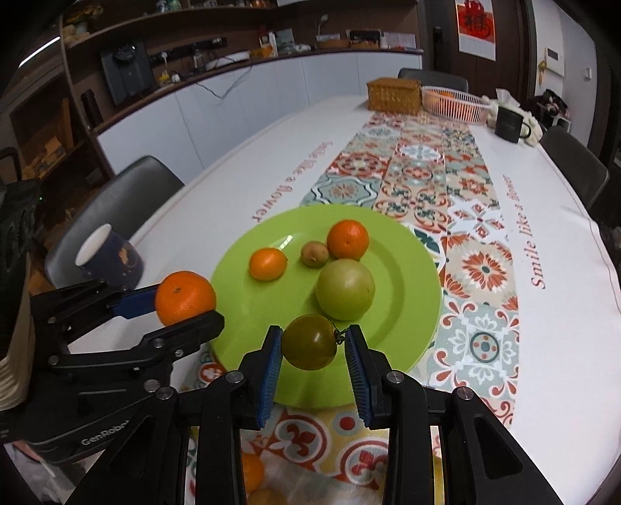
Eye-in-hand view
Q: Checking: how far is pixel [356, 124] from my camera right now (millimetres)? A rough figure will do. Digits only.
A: 526
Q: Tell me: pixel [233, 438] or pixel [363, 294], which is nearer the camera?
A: pixel [233, 438]
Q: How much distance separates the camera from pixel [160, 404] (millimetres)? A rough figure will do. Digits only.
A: 55
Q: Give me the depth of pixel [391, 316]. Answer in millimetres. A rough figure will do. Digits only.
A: 192
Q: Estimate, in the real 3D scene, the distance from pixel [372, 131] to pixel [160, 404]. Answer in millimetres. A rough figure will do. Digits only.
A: 589
